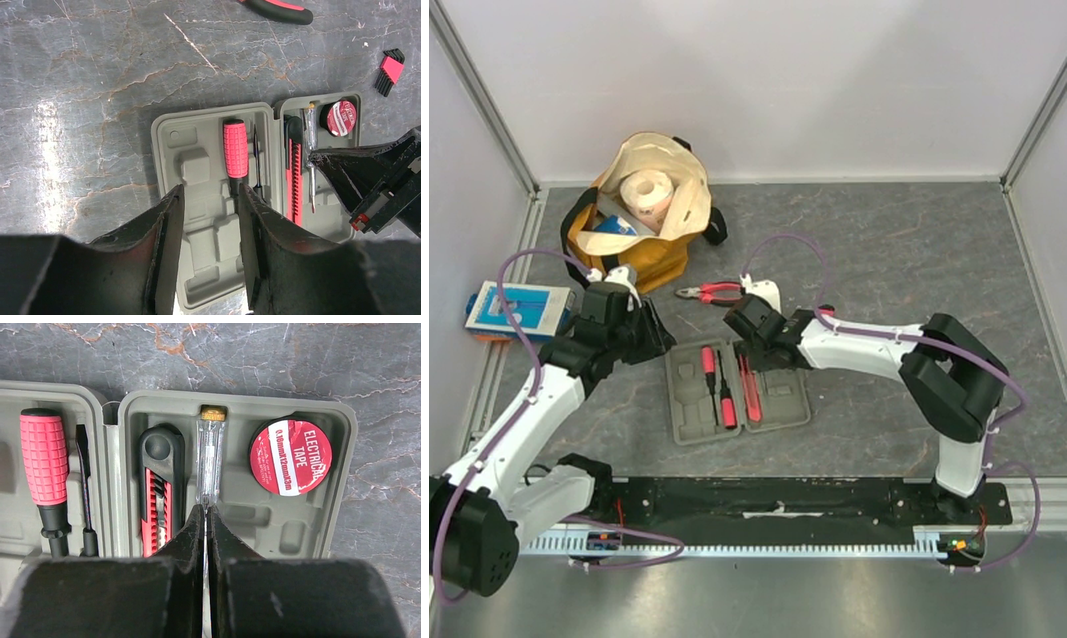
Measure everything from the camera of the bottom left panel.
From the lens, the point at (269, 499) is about 16.0 cm away.
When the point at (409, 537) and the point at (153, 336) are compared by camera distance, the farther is the point at (409, 537).
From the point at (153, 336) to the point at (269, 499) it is 11.6 cm.
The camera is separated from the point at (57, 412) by 14.9 cm.
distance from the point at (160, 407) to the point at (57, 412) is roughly 6.5 cm
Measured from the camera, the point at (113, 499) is 15.2 cm away.
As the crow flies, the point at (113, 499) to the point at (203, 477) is 5.5 cm.
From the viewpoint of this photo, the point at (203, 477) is 14.7 cm away.
